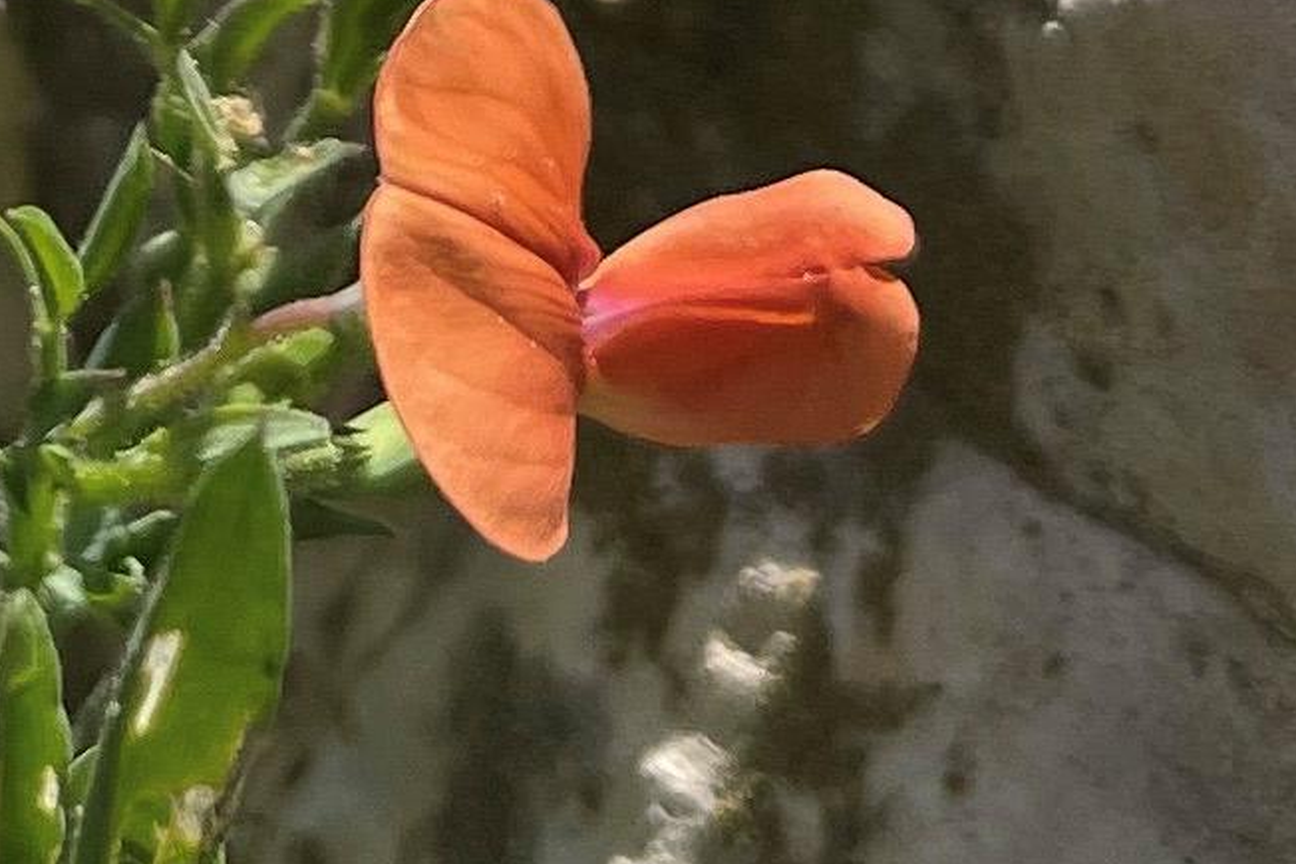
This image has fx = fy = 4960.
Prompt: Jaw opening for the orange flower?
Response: 1.7 centimeters

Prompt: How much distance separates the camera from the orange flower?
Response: 15.9 centimeters

